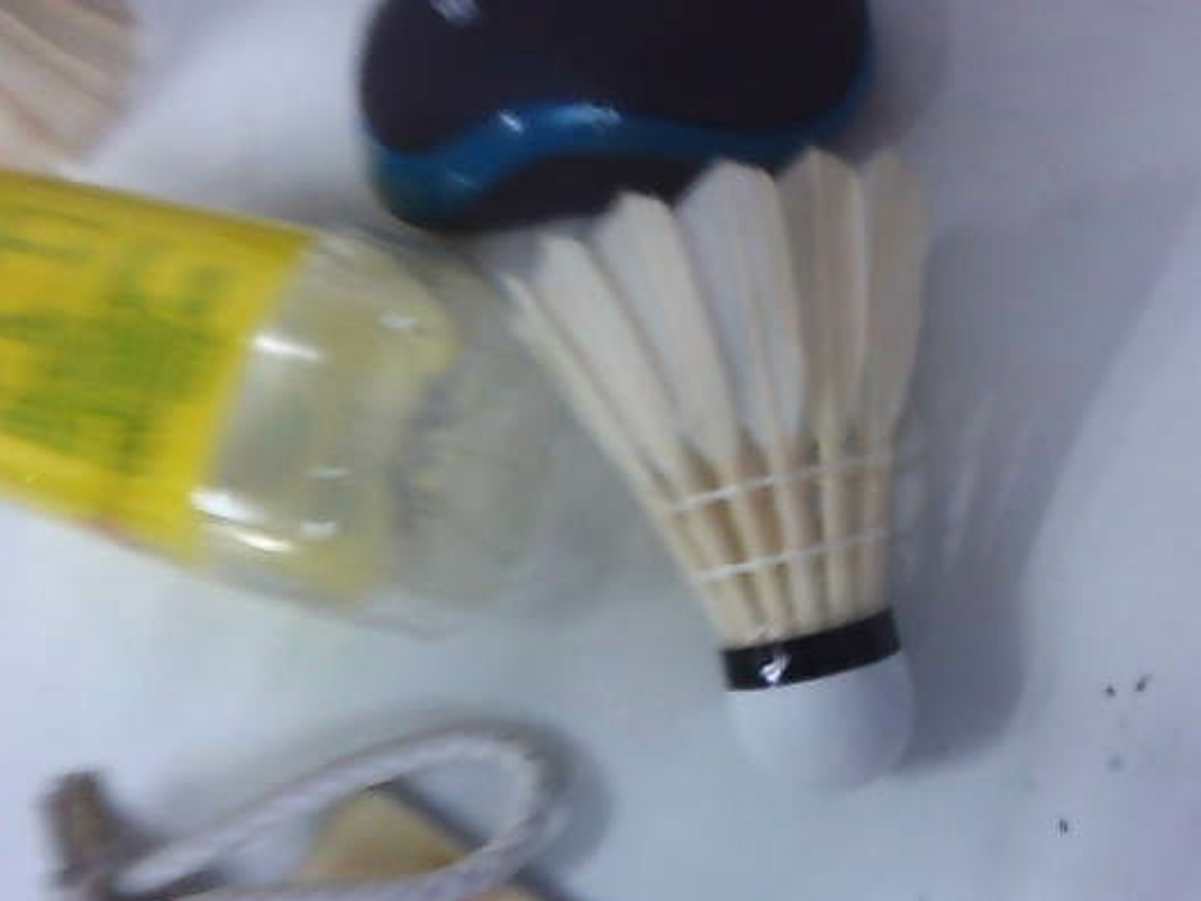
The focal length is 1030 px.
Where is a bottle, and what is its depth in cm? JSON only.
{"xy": [305, 415], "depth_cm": 14.6}
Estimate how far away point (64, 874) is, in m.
0.182
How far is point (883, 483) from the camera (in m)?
0.146
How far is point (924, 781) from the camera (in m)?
0.160
